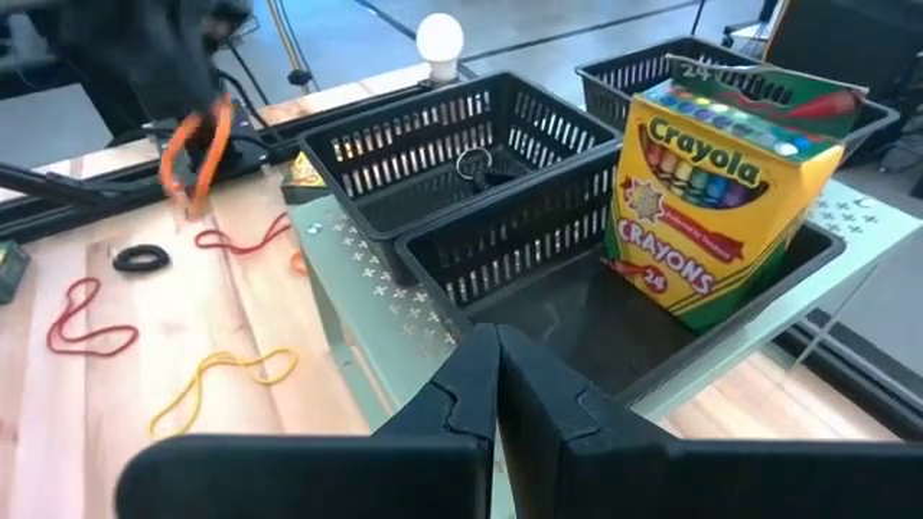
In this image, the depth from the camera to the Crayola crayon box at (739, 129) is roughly 16.8 cm.
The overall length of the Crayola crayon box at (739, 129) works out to 11.1 cm.
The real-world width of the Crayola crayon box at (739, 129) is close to 7.5 cm.
